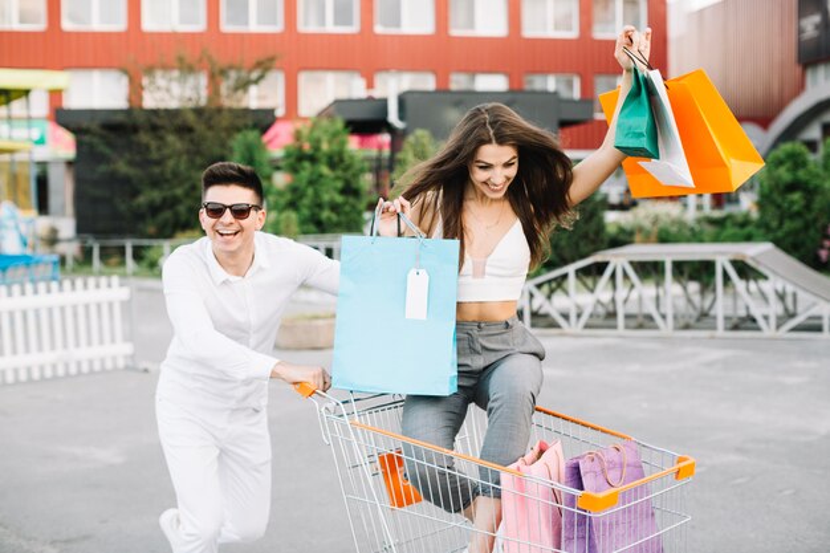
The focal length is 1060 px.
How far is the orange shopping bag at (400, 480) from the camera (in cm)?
355.9
